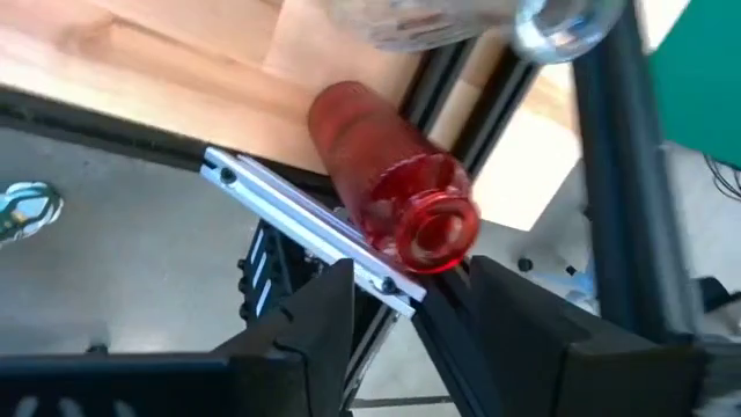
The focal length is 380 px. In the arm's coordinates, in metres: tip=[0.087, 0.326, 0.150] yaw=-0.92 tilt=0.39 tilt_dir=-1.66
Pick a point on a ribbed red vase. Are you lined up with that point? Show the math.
Ribbed red vase: pixel (402, 184)
Spot straight below the gripper: (359, 170)
Error right in the image ≈ 0.012 m
Error up in the image ≈ 0.002 m
Image right, in the arm's axes = (cos(yaw), sin(yaw)) = (cos(-0.92), sin(-0.92)) = (0.606, -0.796)
Image up, in the arm's axes = (-sin(yaw), cos(yaw)) = (0.796, 0.606)
Move = error right × image right + error up × image up = 0.012 × (0.606, -0.796) + 0.002 × (0.796, 0.606) = (0.009, -0.008) m
Target = tip + move = (0.087, 0.326) + (0.009, -0.008) = (0.096, 0.318) m
Length of the move = √(0.009² + (-0.008)²) = 0.012 m
Lined up (within 0.02 m)? 0.012 < 0.02, so yes
